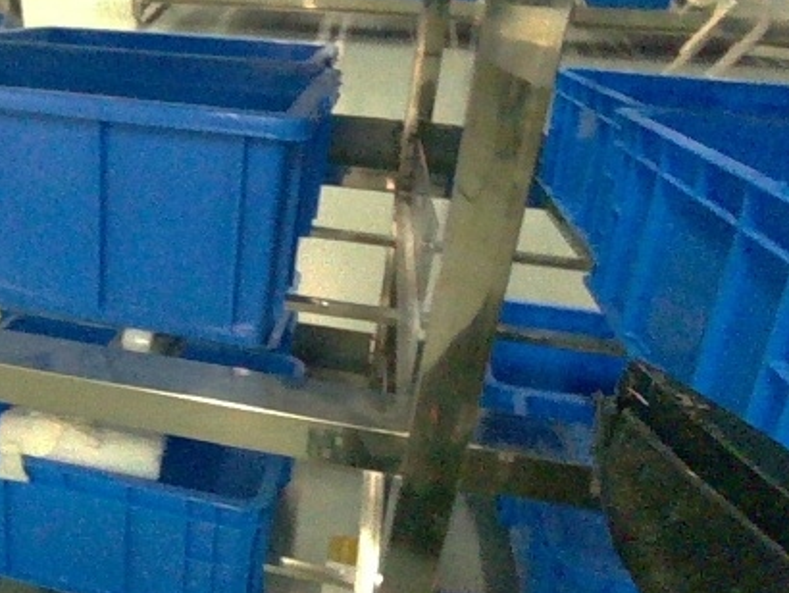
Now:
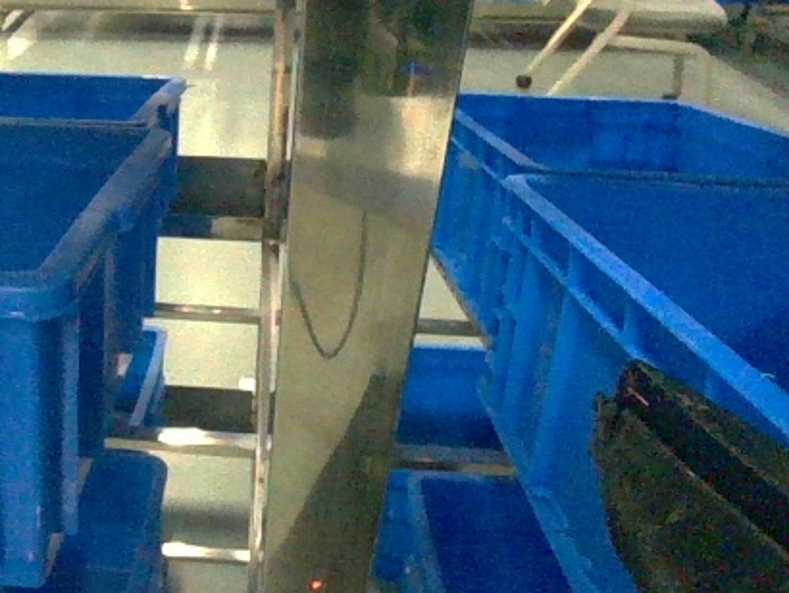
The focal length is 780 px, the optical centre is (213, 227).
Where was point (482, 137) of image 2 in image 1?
[601, 92]
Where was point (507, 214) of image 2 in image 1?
[617, 136]
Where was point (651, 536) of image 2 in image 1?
on the gripper
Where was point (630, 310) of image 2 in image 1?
[703, 171]
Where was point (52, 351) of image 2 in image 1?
[287, 172]
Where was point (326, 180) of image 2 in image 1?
[505, 10]
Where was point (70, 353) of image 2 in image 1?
[293, 181]
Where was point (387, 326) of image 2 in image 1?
[532, 105]
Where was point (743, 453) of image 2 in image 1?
on the gripper
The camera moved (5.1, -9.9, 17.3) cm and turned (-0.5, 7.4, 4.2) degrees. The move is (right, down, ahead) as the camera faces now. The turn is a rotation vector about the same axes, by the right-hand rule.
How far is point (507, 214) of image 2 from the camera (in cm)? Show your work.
In image 1: (617, 136)
Lens distortion: small
With the camera's turn undone = (617, 136) rotated by (0.5, -7.4, -4.2) degrees = (490, 110)
Disparity in y = 110 - 214 = -104 px
Pixels from centre = 110 - 227 = -117 px
Depth = (focal length * move down - pixels from centre * move ahead) / disparity = (780 * (-9.9) - (-117) * 17.3) / (-104) = (-7722 - (-2024.1)) / (-104) = -5697.9 / (-104) = 54.8 cm
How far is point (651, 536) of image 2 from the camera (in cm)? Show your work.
In image 1: it moves with the camera, so can't triangulate
Depth by eye ≈ 8.9 cm
